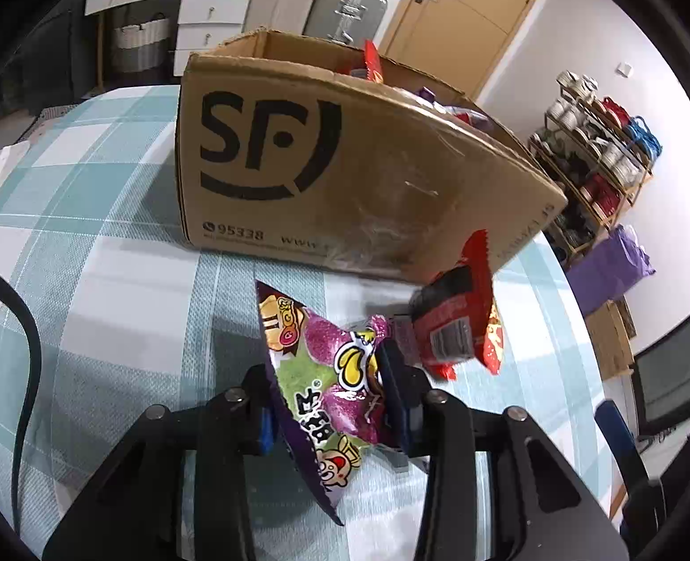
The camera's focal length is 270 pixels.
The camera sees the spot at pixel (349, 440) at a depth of 8.2 cm.
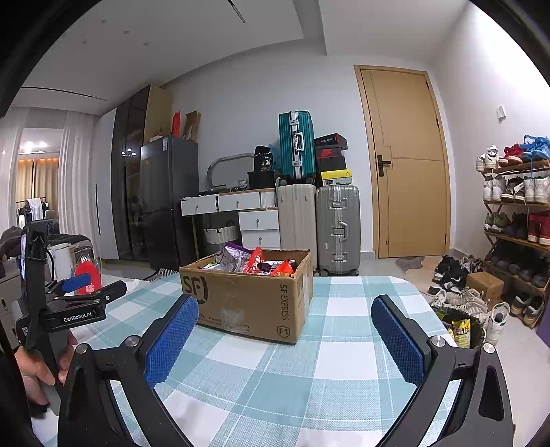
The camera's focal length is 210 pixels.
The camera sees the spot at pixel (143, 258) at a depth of 255.9 cm.
